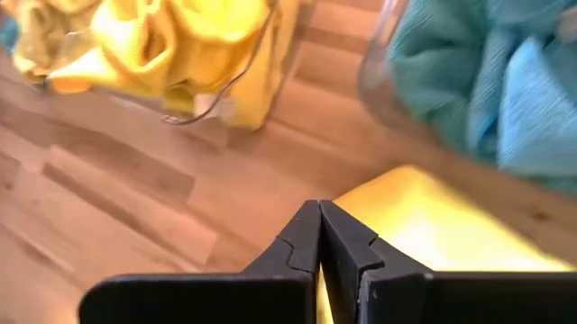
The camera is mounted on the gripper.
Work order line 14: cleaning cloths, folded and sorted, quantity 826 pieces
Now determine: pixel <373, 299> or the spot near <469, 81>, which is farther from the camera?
the spot near <469, 81>
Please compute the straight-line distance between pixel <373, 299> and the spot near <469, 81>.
0.213 m
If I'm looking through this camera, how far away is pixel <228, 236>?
0.306 m
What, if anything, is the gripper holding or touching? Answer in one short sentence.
The gripper appears to be at the edge of a yellow cloth-like item.
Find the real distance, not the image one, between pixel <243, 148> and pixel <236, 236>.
0.091 m
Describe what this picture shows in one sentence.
A black gripper is over a wood-patterned surface with a flat yellow item near its fingers, a container of yellow fabric at the upper left and a container of teal and blue fabric at the upper right.
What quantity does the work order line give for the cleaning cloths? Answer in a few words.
826 pieces
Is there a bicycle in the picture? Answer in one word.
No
